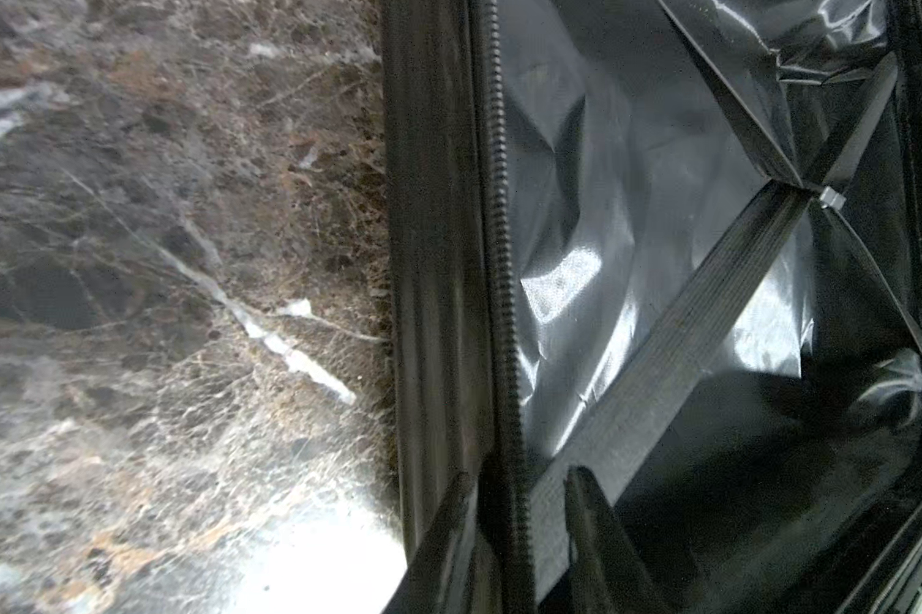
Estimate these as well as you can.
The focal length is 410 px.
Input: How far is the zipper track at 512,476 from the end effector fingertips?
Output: approx. 0.012 m
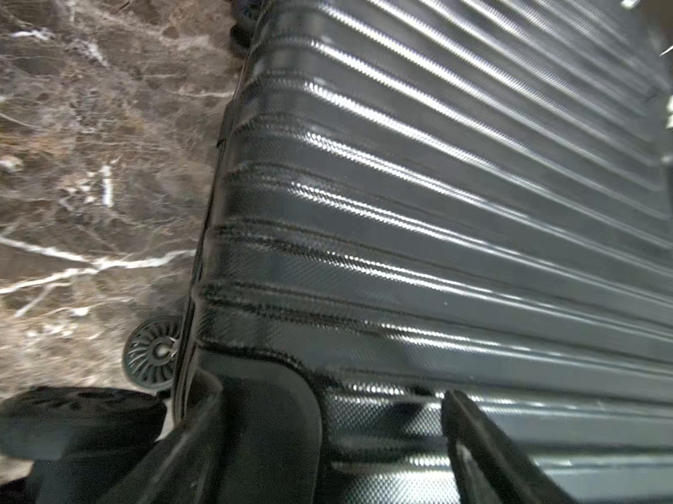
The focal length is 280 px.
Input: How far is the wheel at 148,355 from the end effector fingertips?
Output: approx. 0.225 m
